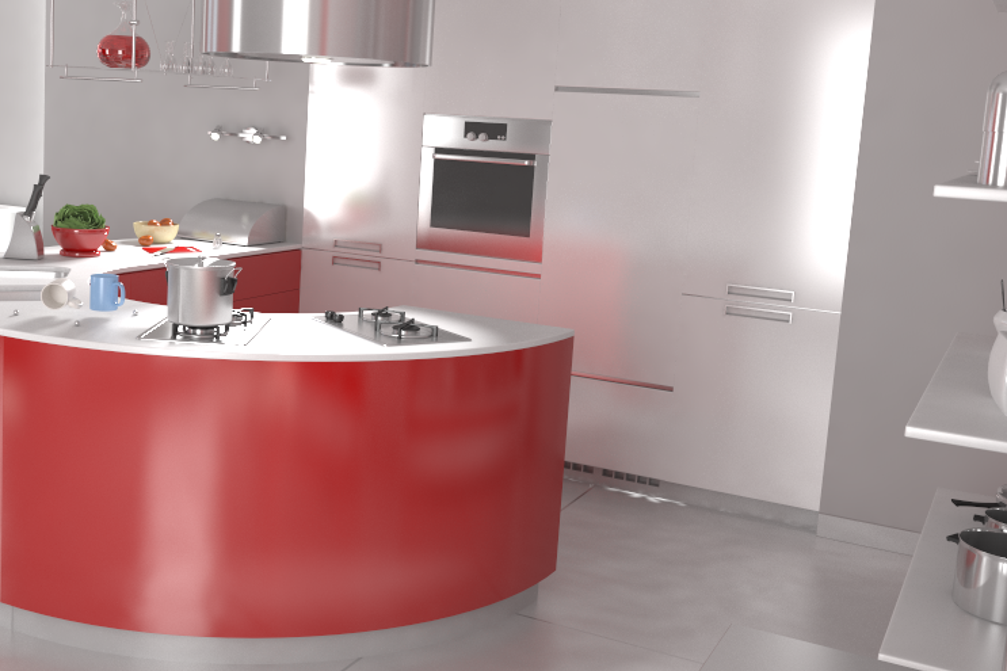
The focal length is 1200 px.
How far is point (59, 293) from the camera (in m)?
3.48
